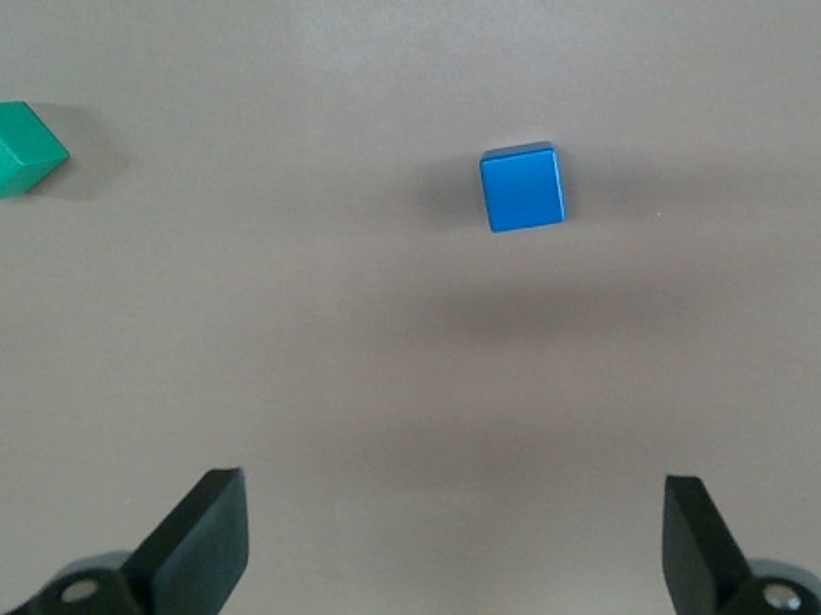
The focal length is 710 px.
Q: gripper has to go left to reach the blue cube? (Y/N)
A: N
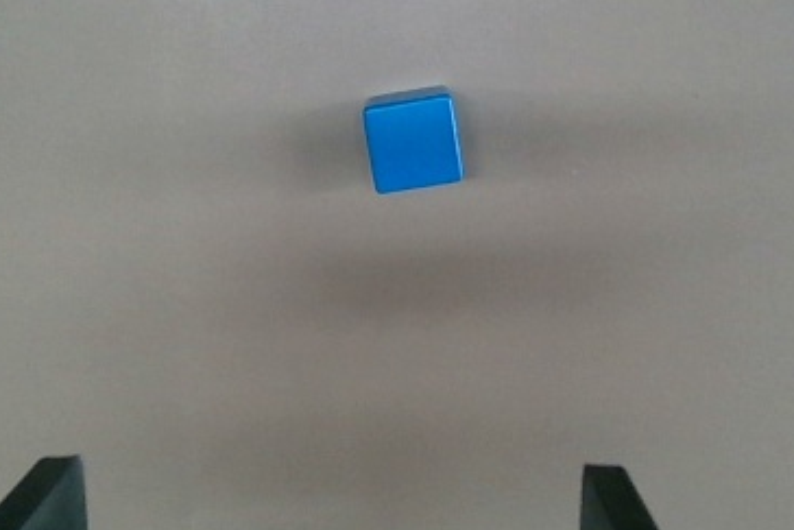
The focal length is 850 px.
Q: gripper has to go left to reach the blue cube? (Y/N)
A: N
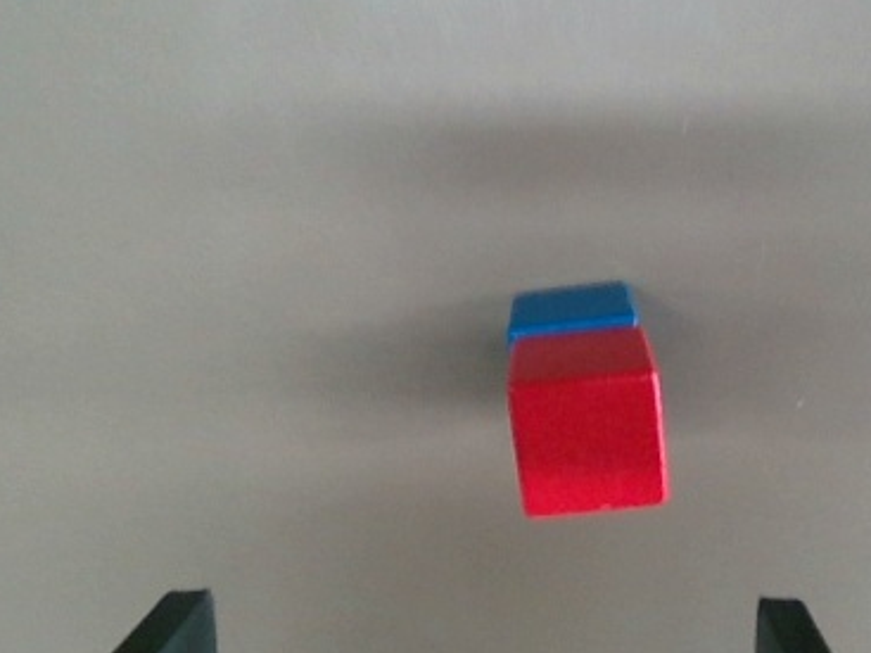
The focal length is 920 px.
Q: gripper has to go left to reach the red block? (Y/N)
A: N
